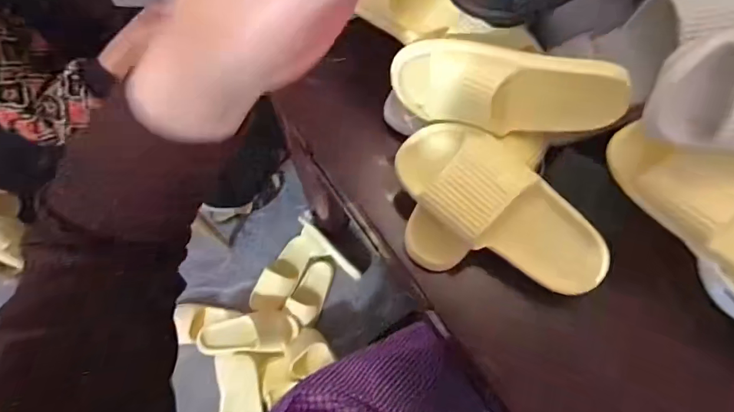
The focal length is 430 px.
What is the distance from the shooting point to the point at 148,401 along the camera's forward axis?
1.002ft

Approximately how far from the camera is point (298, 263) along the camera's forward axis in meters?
1.281

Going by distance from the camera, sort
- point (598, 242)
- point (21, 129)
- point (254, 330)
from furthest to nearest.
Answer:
point (254, 330), point (21, 129), point (598, 242)

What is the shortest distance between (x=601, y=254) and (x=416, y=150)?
0.737 ft

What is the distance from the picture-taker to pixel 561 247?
0.470m

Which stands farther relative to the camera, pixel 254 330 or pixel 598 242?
pixel 254 330

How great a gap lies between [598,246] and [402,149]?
0.233 meters

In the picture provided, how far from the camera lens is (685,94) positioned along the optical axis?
0.381 m

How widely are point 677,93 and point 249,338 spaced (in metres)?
1.045

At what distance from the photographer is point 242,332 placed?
1.134m

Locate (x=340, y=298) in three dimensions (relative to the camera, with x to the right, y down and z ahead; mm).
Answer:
(-78, 269, 1271)

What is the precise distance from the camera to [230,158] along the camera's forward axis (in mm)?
1275

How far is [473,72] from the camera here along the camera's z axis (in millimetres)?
441

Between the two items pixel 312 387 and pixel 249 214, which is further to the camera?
pixel 249 214

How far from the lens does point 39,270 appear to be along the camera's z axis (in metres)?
0.285

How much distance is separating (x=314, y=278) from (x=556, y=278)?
2.909 feet

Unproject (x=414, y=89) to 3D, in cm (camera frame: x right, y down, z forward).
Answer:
(5.5, -13.5, 50.2)

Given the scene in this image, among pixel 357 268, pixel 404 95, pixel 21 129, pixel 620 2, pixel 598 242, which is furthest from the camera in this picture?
pixel 357 268

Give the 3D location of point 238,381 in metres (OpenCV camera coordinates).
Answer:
(-0.325, 0.445, 1.104)

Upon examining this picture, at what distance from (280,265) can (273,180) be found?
27.5 centimetres

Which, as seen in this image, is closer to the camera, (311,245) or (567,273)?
(567,273)

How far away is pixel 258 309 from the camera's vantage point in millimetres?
1173

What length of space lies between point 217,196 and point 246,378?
50.7 centimetres
